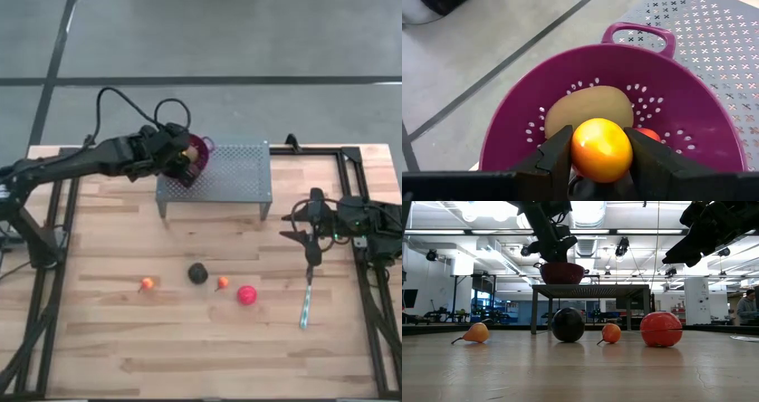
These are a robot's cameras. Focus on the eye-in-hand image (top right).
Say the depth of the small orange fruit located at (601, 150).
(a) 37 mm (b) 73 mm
b

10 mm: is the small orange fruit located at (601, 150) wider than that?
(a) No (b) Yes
b

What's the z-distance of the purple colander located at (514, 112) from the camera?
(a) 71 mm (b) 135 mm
b

